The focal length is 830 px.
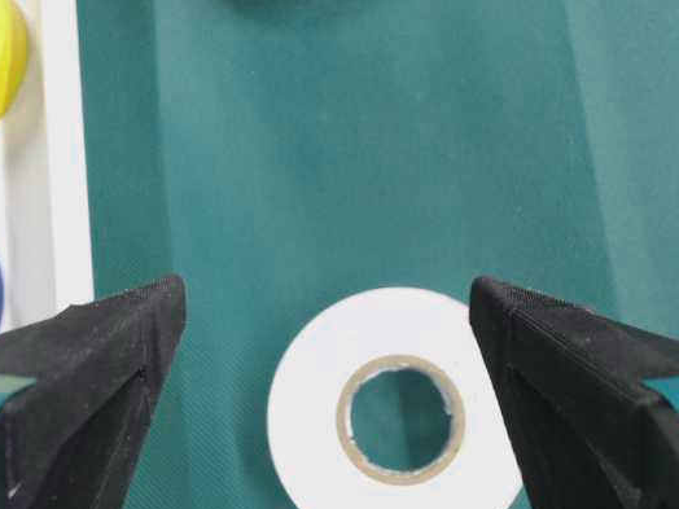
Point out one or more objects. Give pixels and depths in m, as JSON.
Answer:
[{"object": "white tape", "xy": [401, 411], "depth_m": 0.254}]

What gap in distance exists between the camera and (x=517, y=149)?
0.885 feet

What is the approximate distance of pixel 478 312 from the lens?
160 millimetres

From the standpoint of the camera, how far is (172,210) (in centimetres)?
27.2

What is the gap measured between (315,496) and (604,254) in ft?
0.382

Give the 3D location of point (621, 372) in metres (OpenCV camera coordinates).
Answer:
(0.035, 0.015, 0.105)

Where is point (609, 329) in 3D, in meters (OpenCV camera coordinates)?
(0.040, 0.011, 0.124)

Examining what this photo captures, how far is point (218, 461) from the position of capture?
0.834ft

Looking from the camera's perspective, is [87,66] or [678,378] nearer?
[678,378]

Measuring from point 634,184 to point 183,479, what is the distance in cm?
17.0

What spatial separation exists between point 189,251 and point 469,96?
10.5cm

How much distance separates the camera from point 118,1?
0.944ft

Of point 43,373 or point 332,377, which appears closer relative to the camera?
point 43,373

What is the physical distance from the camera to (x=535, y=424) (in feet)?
0.446

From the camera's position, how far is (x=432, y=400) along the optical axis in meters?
0.254

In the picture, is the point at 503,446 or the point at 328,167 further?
the point at 328,167

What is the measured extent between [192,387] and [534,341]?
155mm

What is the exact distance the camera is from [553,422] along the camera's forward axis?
0.134 meters
